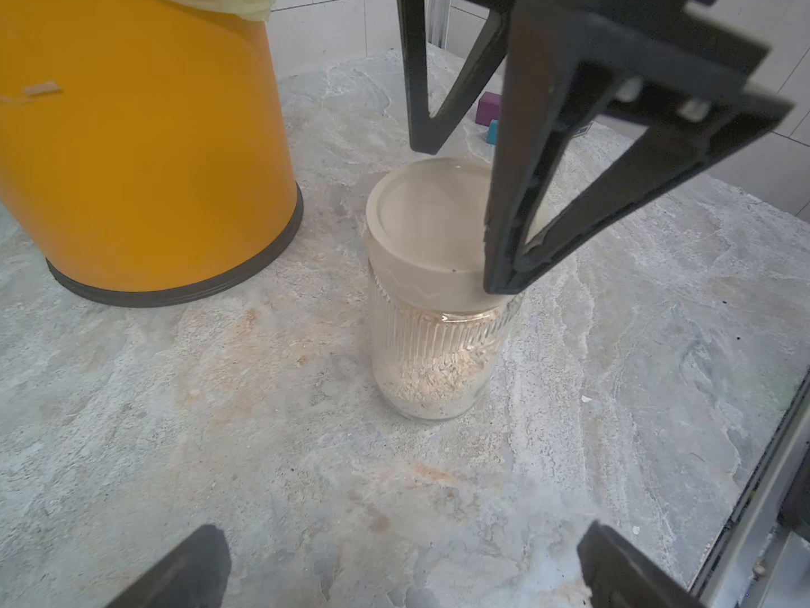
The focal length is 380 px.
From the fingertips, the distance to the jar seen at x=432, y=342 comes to ten centimetres.
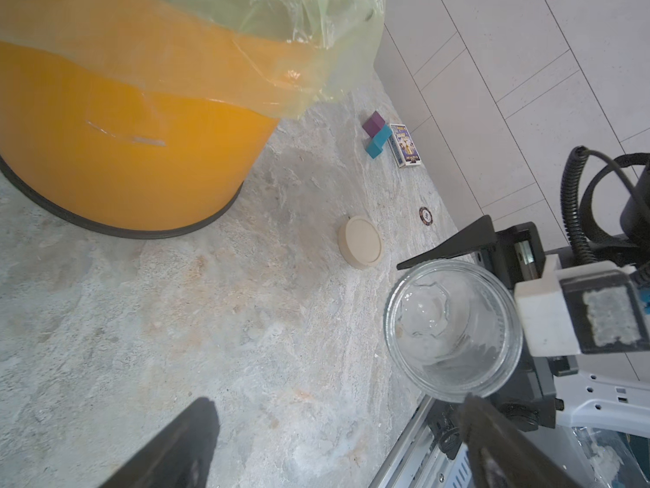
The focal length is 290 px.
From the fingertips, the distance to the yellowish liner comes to fifteen centimetres.
